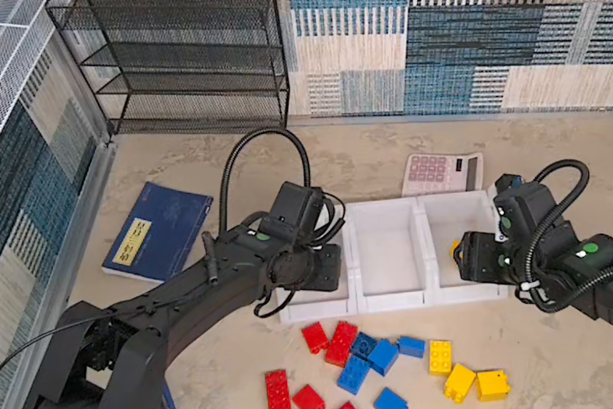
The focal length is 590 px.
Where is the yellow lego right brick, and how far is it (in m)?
(492, 386), 0.856 m
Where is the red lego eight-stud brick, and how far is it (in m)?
(344, 336), 0.910 m
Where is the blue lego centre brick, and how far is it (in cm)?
(391, 405), 86.2 cm
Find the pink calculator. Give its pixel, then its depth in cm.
(425, 172), 112.0 cm
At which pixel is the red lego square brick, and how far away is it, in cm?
(316, 338), 91.4 cm
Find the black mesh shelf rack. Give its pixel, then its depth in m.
(170, 45), 1.120 m
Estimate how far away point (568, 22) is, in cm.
110.3
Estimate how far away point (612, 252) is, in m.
0.616
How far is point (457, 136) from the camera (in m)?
1.202
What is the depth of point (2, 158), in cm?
93.2
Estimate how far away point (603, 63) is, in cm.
117.1
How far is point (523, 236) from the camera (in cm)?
68.1
